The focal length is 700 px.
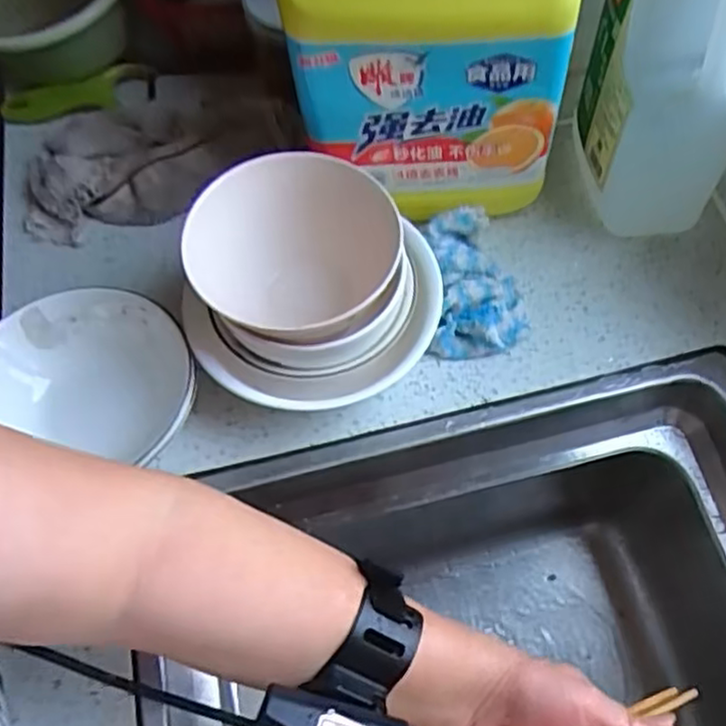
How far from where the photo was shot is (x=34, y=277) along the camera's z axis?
57.0 centimetres

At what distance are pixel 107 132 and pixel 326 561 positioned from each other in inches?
15.99

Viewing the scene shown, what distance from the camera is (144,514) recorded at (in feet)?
1.058

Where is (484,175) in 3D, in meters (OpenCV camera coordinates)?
(0.093, -0.140, 0.511)

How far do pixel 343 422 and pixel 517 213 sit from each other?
0.738 feet

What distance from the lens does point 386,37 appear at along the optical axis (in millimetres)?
407

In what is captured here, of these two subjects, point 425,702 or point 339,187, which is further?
point 339,187

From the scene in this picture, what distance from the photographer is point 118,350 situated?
0.509m

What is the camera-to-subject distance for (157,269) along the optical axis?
553mm

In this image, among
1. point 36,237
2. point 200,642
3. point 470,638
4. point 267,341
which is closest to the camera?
point 200,642

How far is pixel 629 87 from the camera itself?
1.506 feet

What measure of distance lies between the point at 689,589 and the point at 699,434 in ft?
1.021

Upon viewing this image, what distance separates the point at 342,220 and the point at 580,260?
0.196 meters

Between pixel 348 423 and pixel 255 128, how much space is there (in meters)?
0.252

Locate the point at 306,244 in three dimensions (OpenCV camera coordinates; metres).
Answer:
(-0.035, -0.082, 0.493)

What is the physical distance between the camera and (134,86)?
0.644m

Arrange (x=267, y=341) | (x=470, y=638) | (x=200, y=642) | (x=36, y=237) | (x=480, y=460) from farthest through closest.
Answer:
(x=36, y=237), (x=480, y=460), (x=267, y=341), (x=470, y=638), (x=200, y=642)

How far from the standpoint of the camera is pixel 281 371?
461mm

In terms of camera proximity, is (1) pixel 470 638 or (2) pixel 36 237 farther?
(2) pixel 36 237

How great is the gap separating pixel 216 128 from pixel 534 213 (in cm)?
26.4

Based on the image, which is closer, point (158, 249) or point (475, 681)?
point (475, 681)

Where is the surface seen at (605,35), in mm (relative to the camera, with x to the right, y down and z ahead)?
(175, -236, 477)

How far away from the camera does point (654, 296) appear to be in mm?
519
